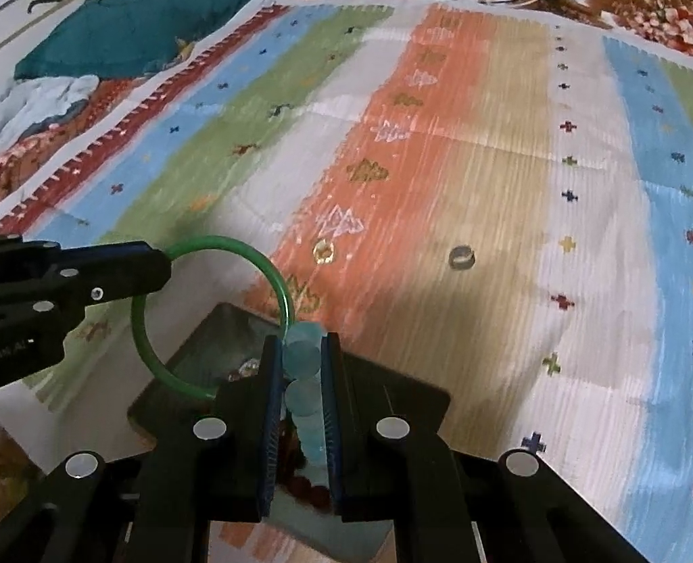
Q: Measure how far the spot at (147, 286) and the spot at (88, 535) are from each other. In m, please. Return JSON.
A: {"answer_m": 0.124}
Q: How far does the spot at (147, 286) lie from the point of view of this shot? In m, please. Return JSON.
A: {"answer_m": 0.157}
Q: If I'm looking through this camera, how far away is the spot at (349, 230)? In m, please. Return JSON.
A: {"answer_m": 0.342}
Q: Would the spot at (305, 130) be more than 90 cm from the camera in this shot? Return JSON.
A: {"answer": false}
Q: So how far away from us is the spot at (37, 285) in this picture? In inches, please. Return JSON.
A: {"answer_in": 4.2}
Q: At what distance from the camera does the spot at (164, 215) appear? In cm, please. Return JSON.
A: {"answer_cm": 37.8}
